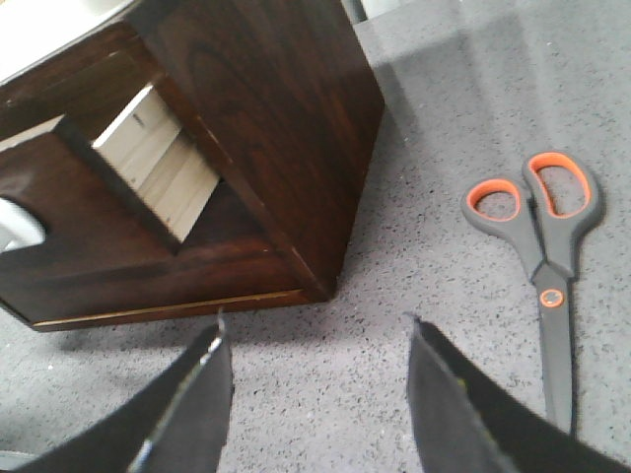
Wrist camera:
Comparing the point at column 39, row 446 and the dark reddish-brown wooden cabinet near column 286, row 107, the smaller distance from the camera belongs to the dark reddish-brown wooden cabinet near column 286, row 107.
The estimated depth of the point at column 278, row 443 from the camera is 269 mm.
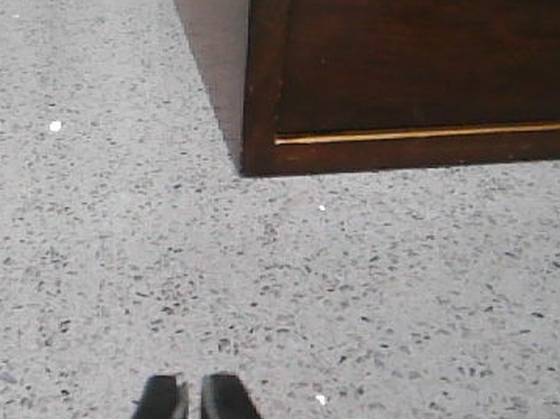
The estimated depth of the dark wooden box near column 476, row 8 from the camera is 246 mm.
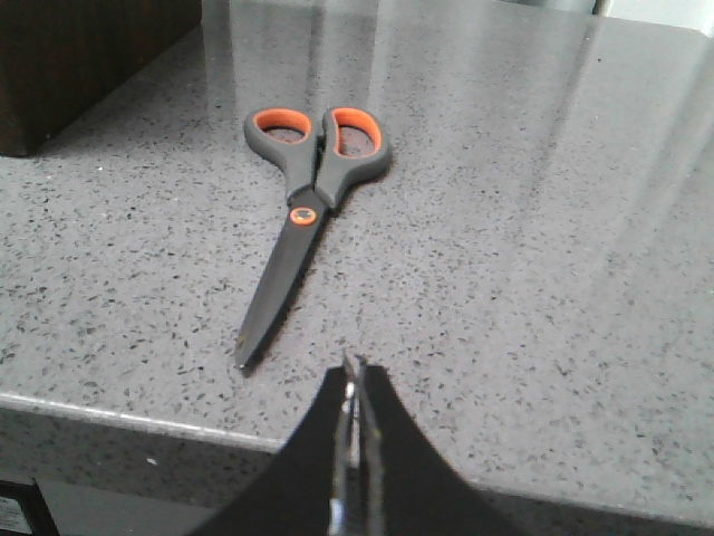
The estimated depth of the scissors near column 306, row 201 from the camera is 222 mm.
